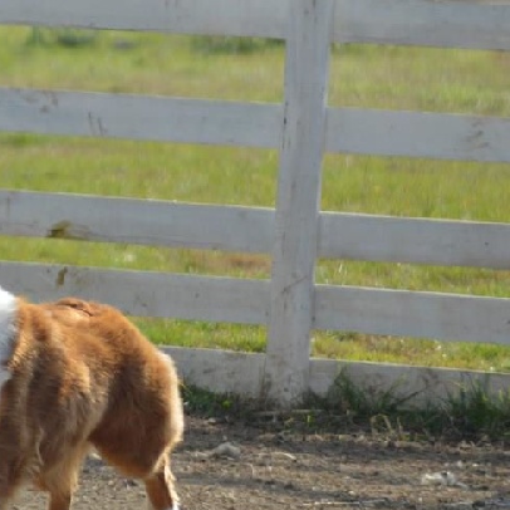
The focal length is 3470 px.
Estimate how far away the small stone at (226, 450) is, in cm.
1485.5
